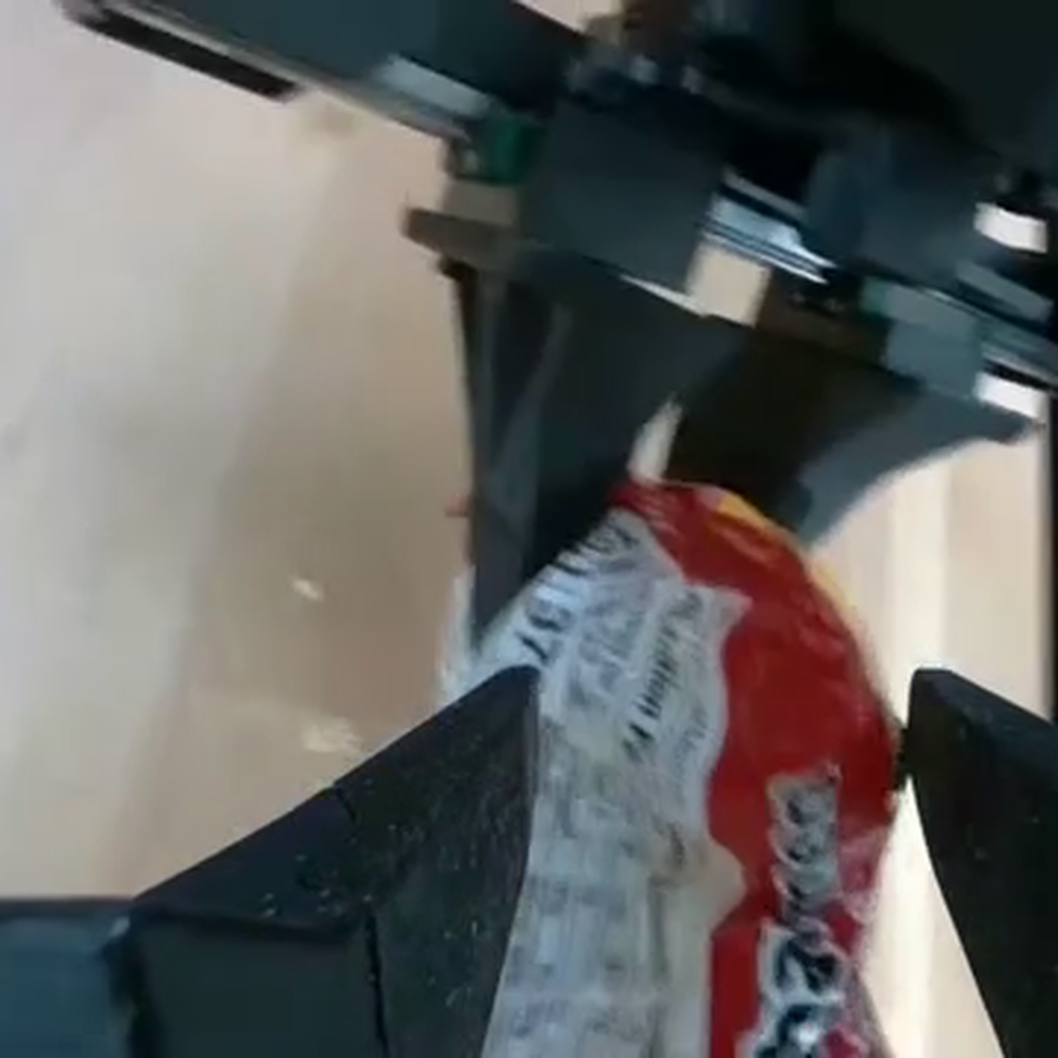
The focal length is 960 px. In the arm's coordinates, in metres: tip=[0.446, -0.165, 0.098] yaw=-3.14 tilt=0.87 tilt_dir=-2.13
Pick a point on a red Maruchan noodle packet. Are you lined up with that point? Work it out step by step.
Red Maruchan noodle packet: pixel (718, 736)
Where the gripper would land if lowered straight down: (706, 708)
Offset right in the image ~ 0.004 m
Offset up in the image ~ -0.002 m
Image right, in the arm's axes = (cos(yaw), sin(yaw)) = (cos(-3.14), sin(-3.14)) = (-1.000, -0.002)
Image up, in the arm's axes = (-sin(yaw), cos(yaw)) = (0.002, -1.000)
Move = offset right * image right + offset up * image up = 0.004 * (-1.000, -0.002) + (-0.002) * (0.002, -1.000) = (-0.004, 0.002) m
Target = tip + move = (0.446, -0.165) + (-0.004, 0.002) = (0.442, -0.163) m
Length of the move = sqrt((-0.004)**2 + 0.002**2) = 0.004 m
Lined up (within 0.02 m)? 0.004 < 0.02, so yes
